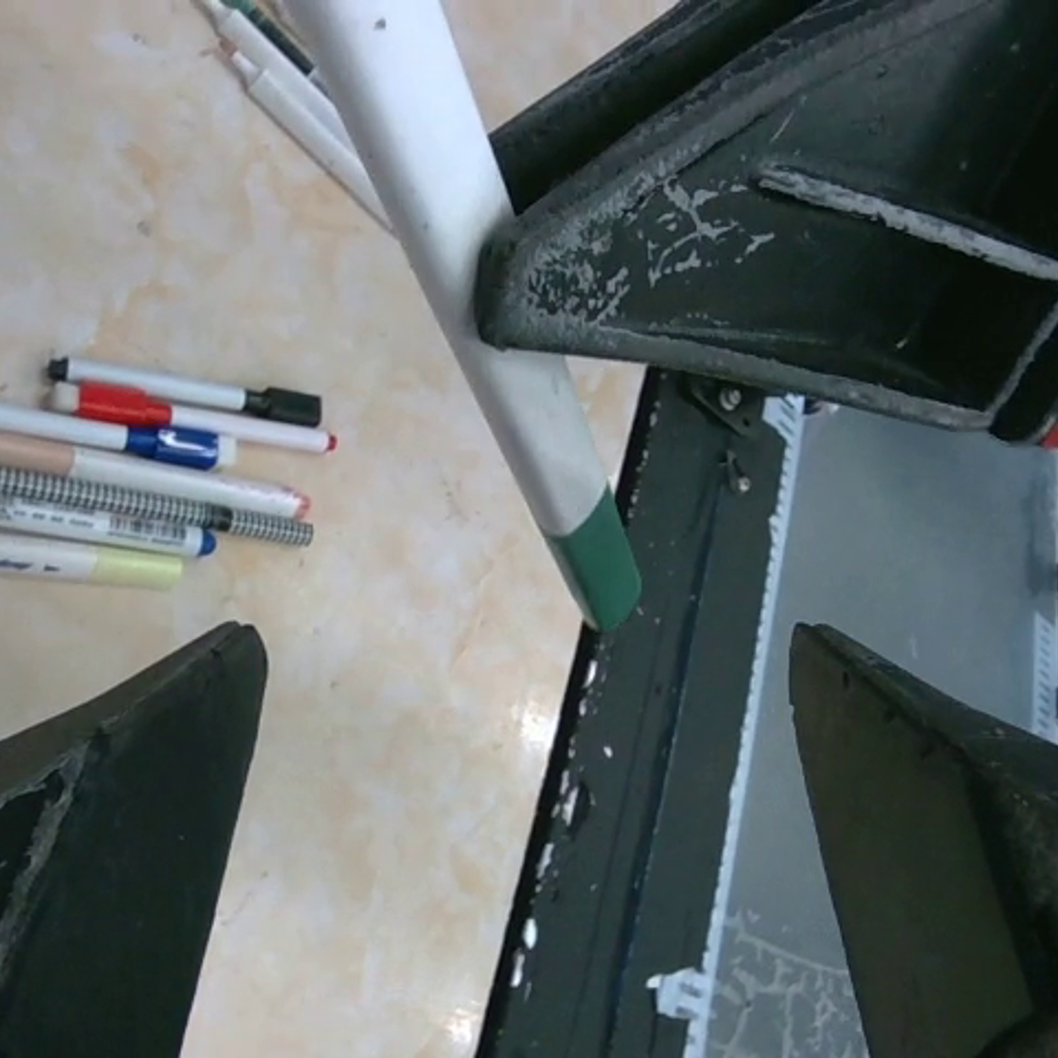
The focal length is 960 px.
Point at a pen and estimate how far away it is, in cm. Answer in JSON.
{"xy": [199, 450], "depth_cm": 35.9}
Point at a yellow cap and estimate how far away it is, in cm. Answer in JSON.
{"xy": [126, 567], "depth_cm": 33.5}
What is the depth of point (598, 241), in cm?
10.8
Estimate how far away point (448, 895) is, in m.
0.40
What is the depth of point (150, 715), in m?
0.11
